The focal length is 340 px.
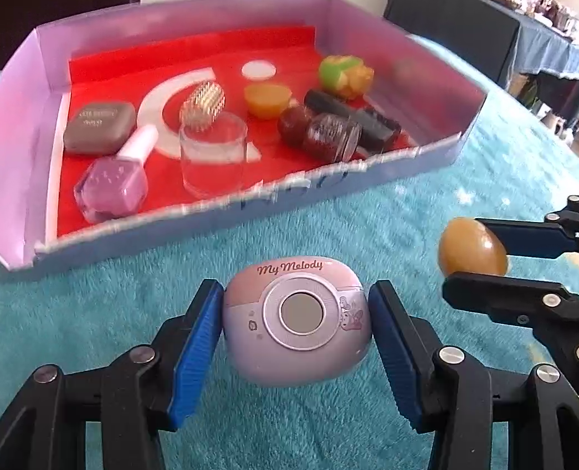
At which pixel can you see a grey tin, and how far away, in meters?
(98,126), 0.195 meters

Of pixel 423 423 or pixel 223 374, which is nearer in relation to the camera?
pixel 423 423

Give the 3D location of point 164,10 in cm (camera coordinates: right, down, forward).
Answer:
(-11.4, -19.9, 24.4)

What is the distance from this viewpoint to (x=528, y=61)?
0.929 metres

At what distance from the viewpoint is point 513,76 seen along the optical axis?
942 millimetres

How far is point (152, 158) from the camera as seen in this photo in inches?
8.11

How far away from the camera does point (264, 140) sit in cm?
22.9

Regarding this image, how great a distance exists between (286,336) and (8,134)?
0.667ft

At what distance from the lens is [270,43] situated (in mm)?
308

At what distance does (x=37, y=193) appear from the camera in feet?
0.573

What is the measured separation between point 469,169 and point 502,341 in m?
0.147

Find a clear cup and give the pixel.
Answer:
(213, 155)

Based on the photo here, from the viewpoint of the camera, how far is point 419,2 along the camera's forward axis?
110.6cm

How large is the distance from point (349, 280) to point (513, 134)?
307 mm

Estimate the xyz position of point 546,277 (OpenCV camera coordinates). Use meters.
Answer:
(0.175, 0.034, 0.185)

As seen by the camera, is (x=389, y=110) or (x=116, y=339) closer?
(x=116, y=339)

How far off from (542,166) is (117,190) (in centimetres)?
36.0

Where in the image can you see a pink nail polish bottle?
(115, 180)

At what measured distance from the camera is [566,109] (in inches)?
57.23

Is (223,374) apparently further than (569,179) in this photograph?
No
